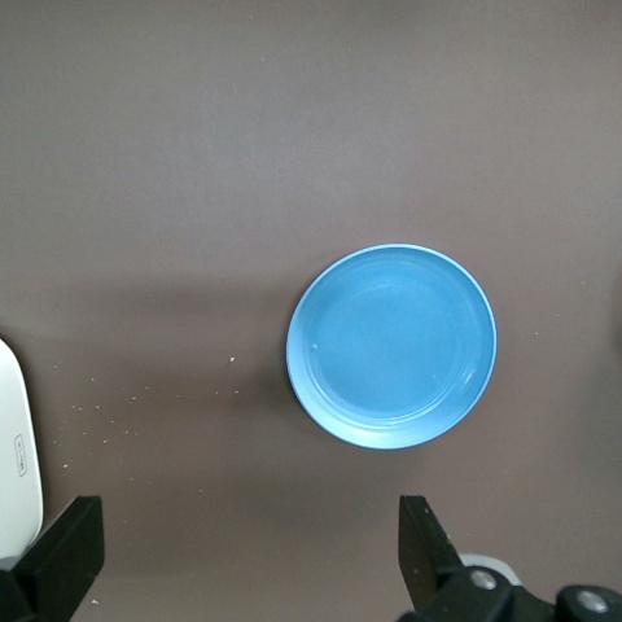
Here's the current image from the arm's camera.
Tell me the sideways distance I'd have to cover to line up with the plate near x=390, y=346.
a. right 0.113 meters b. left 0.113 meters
a.
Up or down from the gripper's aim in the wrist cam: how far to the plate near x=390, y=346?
Up 0.005 meters.
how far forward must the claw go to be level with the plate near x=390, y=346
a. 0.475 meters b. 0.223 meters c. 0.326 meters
c.
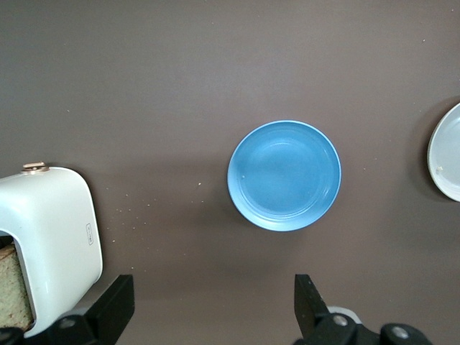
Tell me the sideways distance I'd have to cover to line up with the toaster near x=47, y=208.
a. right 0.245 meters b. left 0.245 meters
b.
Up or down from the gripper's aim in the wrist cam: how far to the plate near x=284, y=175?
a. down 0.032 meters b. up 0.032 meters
b.
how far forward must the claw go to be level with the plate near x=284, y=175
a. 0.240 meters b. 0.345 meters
b.
